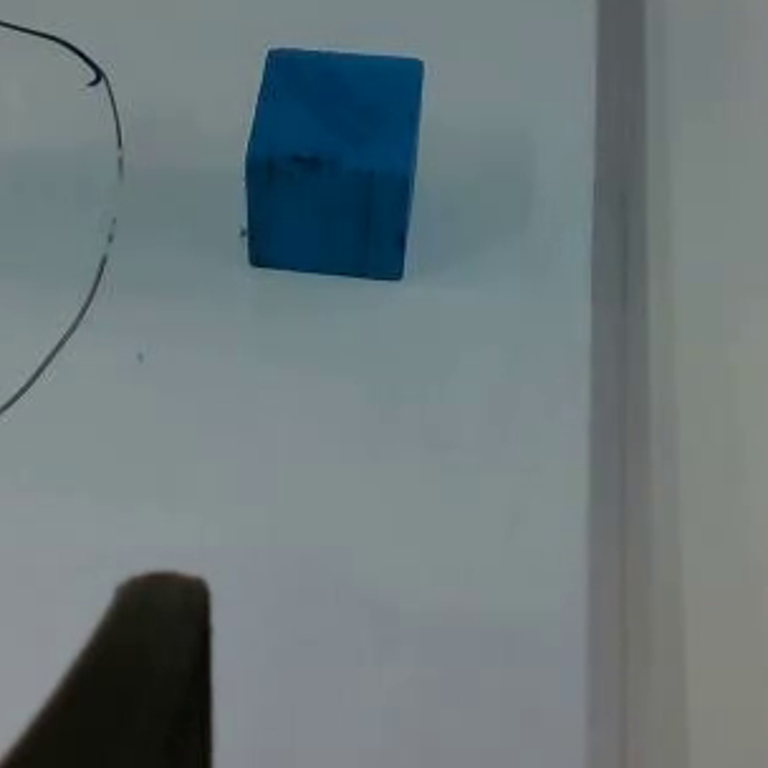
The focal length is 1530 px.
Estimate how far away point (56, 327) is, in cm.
47.0
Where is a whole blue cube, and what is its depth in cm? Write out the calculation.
Position in the image: (332, 160)
Endpoints: (319, 270), (342, 54)
Apparent size = sqrt((342 - 319)^2 + (270 - 54)^2) = 217 px
Actual size ≈ 6.6 cm
Depth = focal length * actual size / apparent size = 1530 * 6.6 / 217 = 46.5 cm
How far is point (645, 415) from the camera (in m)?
0.44
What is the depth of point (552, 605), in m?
0.40
